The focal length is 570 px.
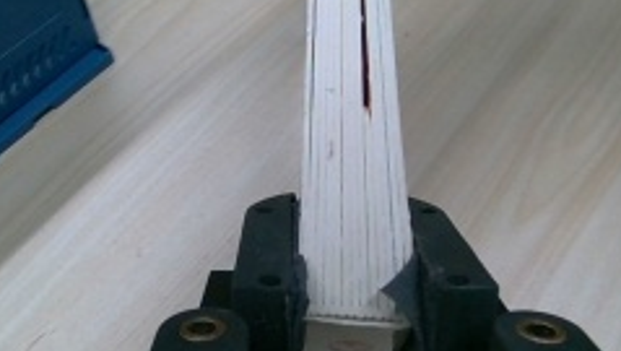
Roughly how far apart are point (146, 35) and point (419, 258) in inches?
8.78

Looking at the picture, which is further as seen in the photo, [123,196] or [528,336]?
[123,196]

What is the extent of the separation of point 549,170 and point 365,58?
0.141 meters

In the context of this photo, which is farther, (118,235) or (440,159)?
(440,159)

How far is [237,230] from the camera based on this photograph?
221mm

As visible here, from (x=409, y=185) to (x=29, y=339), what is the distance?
0.156 metres

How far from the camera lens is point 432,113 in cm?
25.9

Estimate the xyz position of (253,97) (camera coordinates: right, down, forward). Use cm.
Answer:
(-2.6, -3.5, 25.7)

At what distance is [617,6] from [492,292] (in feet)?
0.924

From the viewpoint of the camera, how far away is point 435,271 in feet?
0.270

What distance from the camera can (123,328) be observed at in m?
0.196

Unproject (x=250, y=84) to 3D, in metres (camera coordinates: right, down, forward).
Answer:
(-0.028, -0.041, 0.262)

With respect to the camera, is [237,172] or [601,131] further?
[601,131]

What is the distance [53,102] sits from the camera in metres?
0.245

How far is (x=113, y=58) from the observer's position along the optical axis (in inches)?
10.35

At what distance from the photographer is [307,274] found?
9.1 cm

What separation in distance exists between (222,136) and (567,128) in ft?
0.504

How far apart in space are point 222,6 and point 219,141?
3.32 inches

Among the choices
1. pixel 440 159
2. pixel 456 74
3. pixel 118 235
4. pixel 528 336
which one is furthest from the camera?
pixel 456 74

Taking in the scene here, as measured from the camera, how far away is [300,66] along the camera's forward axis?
0.884 feet

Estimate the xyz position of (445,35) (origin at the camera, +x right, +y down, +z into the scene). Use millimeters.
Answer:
(66, -69, 286)

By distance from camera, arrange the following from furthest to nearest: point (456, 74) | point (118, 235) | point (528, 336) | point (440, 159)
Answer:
point (456, 74), point (440, 159), point (118, 235), point (528, 336)

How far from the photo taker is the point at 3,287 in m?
0.202
